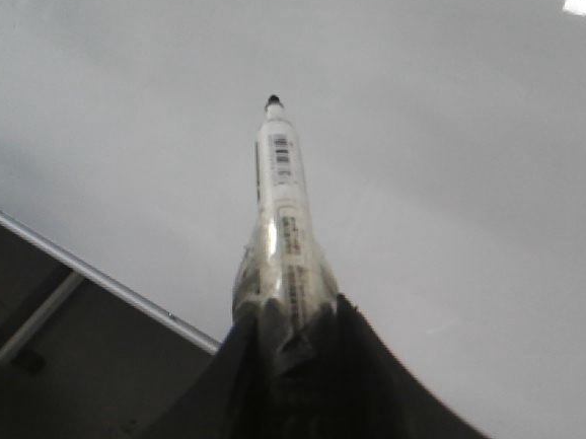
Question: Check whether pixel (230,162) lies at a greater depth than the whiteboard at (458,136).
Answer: yes

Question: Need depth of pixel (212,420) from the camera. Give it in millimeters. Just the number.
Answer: 73

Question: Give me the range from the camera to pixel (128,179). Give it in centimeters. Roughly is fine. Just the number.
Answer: 48

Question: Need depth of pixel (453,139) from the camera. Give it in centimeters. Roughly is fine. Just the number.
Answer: 32

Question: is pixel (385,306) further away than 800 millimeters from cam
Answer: no

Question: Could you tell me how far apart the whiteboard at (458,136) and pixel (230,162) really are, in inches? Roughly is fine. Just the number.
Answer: 7

